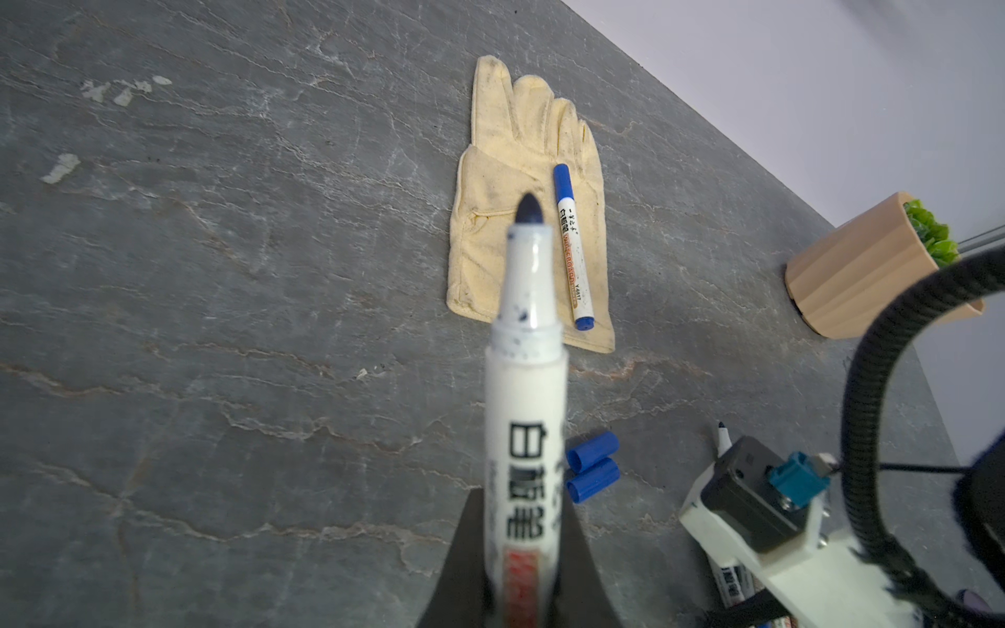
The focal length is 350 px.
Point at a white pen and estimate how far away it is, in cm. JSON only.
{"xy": [535, 472], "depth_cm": 5.4}
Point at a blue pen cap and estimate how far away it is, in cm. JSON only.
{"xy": [598, 448], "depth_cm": 22.2}
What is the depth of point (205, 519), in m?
0.14
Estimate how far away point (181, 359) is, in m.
0.16
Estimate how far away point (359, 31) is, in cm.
27.8
